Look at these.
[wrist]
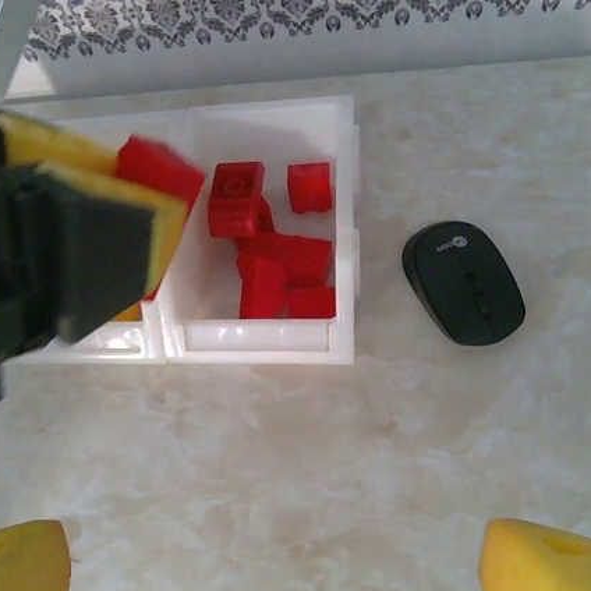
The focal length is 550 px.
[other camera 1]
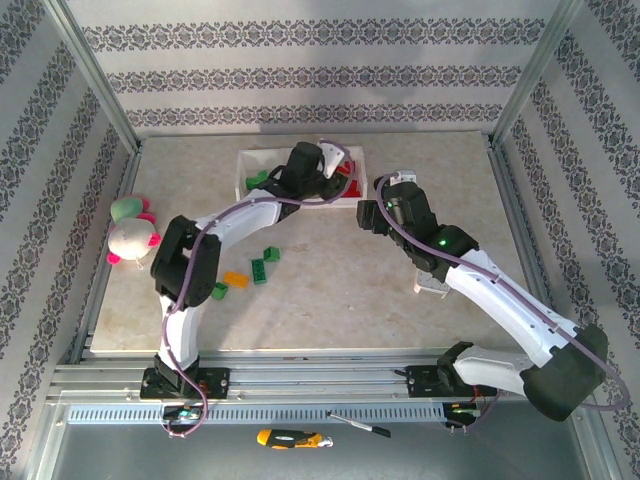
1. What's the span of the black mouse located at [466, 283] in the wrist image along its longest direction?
approximately 90 mm
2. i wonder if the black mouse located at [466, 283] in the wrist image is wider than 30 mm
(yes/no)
yes
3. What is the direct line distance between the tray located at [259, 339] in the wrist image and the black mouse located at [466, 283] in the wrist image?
approximately 136 mm
